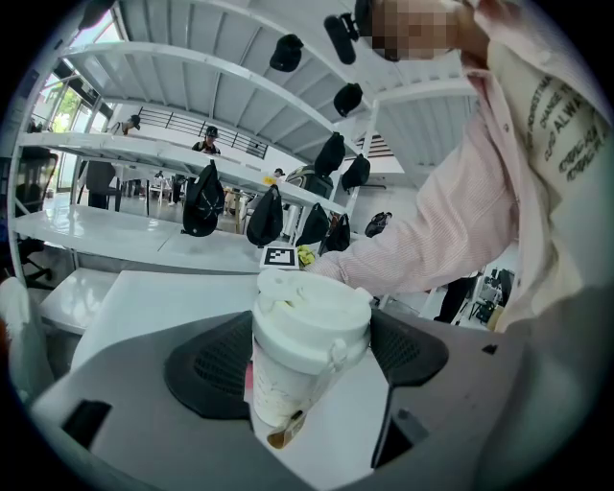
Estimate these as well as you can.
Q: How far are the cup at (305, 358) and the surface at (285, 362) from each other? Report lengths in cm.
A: Close to 1.2 cm.
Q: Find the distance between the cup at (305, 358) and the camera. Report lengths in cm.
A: Its depth is about 5.7 cm.
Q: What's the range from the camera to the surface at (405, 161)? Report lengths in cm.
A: It's about 254.5 cm away.
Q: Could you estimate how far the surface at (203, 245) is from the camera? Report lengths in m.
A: I'd say 0.644 m.
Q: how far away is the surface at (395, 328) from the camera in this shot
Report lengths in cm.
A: Close to 6.1 cm.
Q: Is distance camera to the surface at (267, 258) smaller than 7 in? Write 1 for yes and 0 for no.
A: 0
